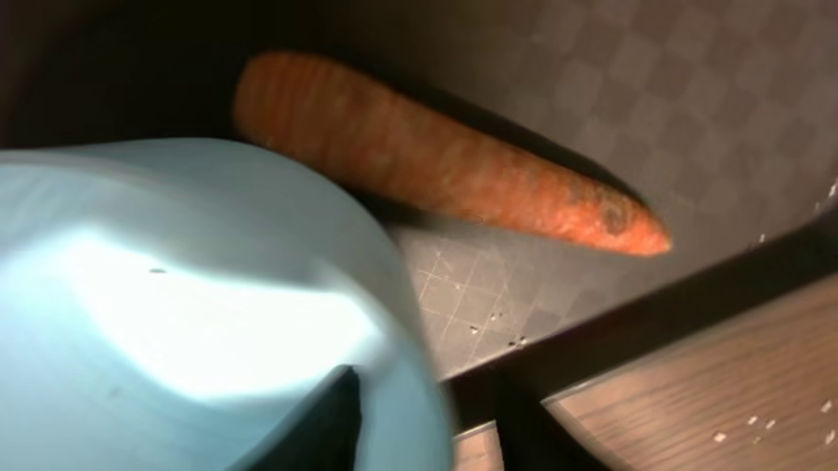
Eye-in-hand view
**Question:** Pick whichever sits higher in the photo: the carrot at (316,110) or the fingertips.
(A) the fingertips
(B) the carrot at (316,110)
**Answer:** (B) the carrot at (316,110)

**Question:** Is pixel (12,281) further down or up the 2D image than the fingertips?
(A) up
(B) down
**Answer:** (A) up

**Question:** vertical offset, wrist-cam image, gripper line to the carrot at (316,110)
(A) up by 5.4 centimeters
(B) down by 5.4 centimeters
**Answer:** (A) up by 5.4 centimeters

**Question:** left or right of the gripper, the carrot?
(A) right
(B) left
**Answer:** (B) left

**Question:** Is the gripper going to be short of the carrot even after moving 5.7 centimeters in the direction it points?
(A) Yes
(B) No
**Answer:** (B) No

